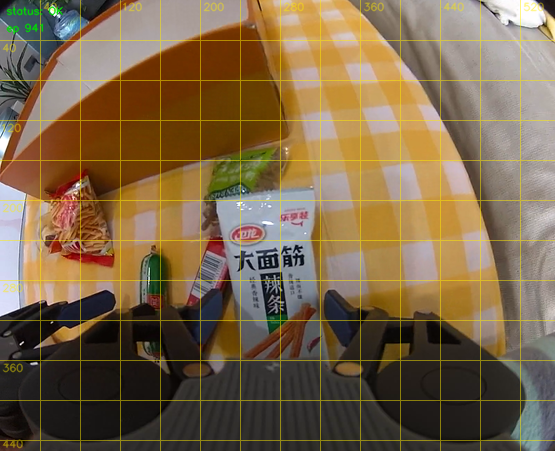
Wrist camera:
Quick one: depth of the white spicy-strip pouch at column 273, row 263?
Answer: About 15.6 centimeters.
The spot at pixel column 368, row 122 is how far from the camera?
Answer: About 19.8 centimeters.
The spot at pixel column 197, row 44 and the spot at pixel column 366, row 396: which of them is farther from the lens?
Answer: The spot at pixel column 197, row 44.
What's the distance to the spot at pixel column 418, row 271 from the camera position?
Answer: About 16.4 centimeters.
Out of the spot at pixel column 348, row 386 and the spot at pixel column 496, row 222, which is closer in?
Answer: The spot at pixel column 348, row 386.
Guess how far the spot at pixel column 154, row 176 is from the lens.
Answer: About 22.9 centimeters.
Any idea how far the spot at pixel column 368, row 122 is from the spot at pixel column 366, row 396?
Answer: About 20.9 centimeters.
